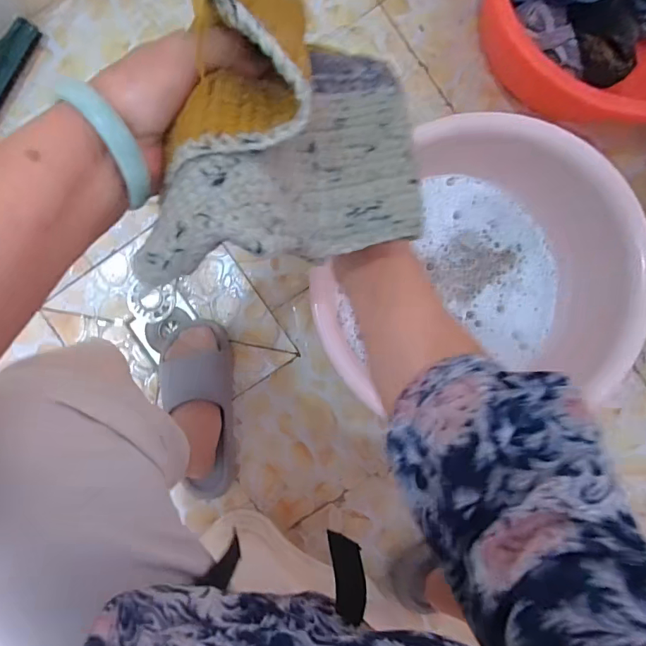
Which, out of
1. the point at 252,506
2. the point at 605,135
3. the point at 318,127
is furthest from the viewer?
the point at 605,135

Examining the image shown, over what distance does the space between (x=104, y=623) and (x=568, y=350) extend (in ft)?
2.108

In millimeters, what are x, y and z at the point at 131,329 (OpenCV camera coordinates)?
(-311, 10, 689)

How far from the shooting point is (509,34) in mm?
613

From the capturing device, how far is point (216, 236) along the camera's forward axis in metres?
0.234

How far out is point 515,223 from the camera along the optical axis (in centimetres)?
70.4

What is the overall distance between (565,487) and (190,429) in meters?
0.494

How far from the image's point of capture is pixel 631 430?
29.60 inches

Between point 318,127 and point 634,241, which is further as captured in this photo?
point 634,241

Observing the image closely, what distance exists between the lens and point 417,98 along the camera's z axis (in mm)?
729

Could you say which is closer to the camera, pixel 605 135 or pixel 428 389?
pixel 428 389

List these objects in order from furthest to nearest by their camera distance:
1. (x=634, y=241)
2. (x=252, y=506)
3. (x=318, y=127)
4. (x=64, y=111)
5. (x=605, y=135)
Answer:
(x=605, y=135), (x=252, y=506), (x=634, y=241), (x=318, y=127), (x=64, y=111)

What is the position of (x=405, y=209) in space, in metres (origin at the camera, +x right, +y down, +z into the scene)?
(0.050, -0.075, 0.315)

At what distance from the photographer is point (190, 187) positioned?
0.242 metres

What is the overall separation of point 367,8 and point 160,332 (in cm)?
58.8

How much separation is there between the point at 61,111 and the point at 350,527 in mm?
694

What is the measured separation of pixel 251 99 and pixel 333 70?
91 mm

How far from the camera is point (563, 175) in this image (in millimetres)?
640

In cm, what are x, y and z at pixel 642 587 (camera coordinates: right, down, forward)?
(13.4, 11.5, 22.1)

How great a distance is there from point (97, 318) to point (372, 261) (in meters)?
0.509

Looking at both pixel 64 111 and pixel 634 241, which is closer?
pixel 64 111

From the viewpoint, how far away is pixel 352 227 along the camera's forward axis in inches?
12.40

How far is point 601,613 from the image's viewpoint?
0.680 feet
